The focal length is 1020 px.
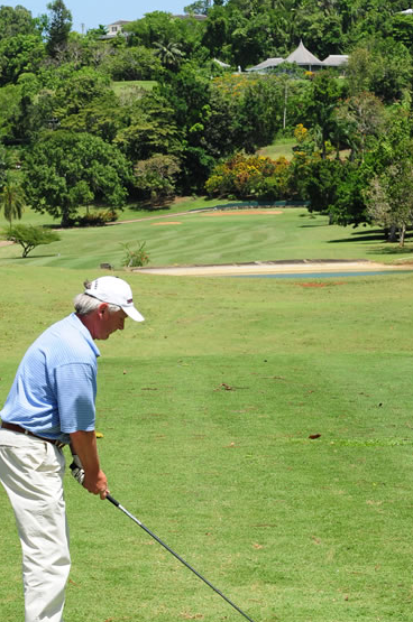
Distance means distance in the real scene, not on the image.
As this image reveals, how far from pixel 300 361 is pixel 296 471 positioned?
10.1 meters

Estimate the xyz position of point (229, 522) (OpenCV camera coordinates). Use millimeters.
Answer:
(236, 2170, 10441)

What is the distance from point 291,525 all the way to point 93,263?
6821cm

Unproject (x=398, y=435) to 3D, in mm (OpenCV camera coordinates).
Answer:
(2692, 1743, 14243)

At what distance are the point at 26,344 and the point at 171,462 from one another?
1677 cm

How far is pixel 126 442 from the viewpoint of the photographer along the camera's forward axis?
14.3 m

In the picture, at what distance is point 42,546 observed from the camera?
684 cm

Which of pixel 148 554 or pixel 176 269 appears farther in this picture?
pixel 176 269

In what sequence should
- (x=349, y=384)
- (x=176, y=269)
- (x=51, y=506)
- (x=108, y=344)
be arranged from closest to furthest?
(x=51, y=506), (x=349, y=384), (x=108, y=344), (x=176, y=269)

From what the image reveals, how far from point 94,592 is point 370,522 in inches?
121

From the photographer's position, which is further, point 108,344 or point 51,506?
point 108,344

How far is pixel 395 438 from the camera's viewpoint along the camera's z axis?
14.0 m

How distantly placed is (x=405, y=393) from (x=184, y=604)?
1047 centimetres

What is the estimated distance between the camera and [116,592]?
332 inches

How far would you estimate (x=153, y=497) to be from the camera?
11.4 m

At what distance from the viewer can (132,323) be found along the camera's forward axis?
32434mm

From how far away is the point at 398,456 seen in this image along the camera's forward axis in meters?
12.9

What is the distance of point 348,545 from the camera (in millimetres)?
9524

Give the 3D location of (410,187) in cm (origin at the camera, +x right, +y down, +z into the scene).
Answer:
(1289, -781, 6433)

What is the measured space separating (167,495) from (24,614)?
12.4 feet

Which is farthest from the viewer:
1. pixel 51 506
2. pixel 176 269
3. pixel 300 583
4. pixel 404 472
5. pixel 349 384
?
pixel 176 269

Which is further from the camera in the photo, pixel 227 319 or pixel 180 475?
pixel 227 319

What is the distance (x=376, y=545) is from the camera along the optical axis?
9475mm
